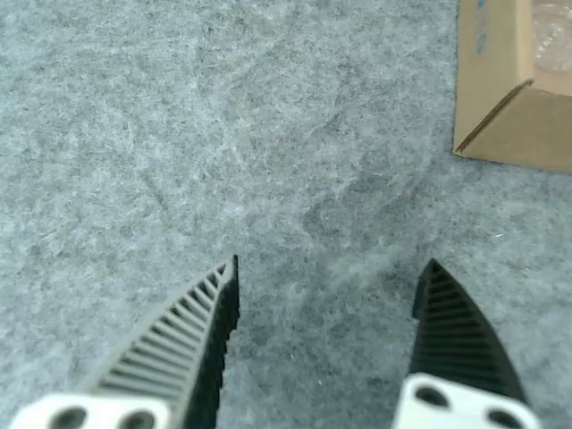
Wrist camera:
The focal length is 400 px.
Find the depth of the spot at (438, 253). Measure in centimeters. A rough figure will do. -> Roughly 16cm from the viewpoint.
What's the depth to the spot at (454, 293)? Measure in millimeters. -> That's 113mm.
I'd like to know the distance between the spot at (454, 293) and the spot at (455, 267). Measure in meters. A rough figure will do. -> It comes to 0.05m.
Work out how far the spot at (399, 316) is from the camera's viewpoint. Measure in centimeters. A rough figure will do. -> Approximately 15cm.
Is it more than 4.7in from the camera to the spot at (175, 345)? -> Nope.
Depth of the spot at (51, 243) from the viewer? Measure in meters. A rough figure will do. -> Somewhere near 0.16m.
